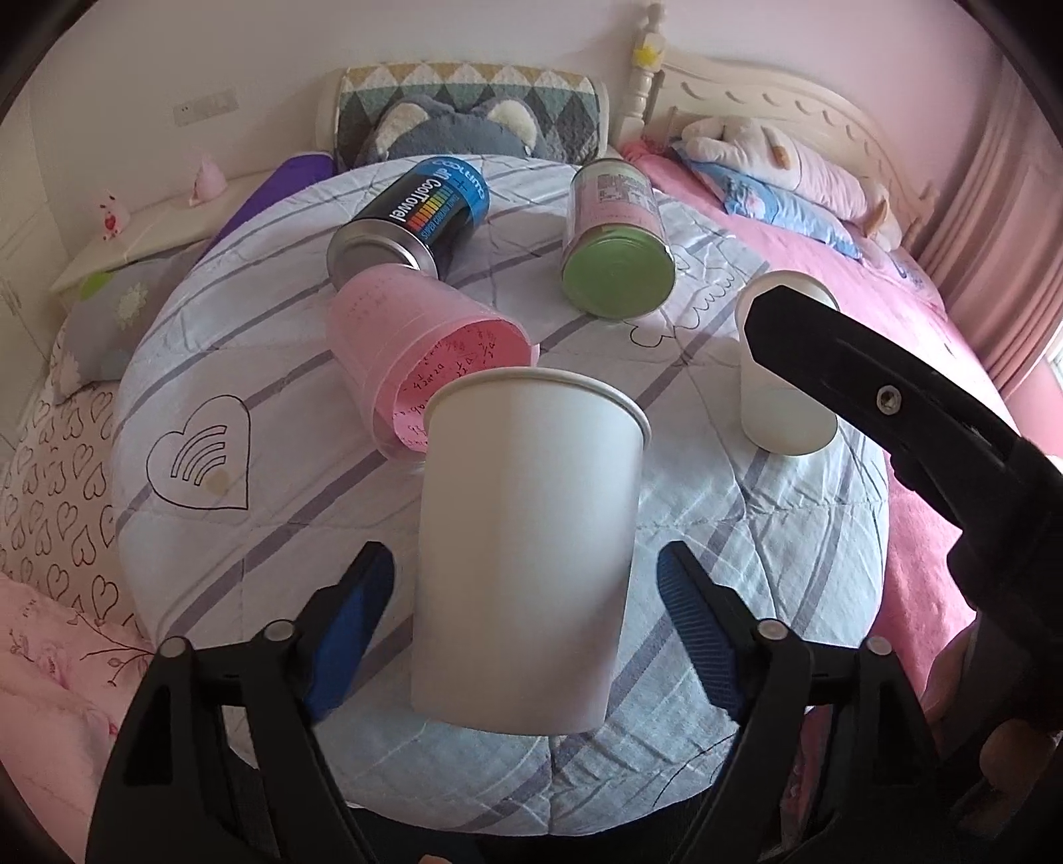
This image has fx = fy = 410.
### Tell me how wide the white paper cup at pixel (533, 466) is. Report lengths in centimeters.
approximately 5.7cm

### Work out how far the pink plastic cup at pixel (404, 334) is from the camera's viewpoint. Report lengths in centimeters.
approximately 12.5cm

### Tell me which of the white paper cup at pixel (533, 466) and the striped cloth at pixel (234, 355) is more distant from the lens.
the striped cloth

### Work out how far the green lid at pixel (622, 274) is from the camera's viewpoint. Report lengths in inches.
approximately 8.4in

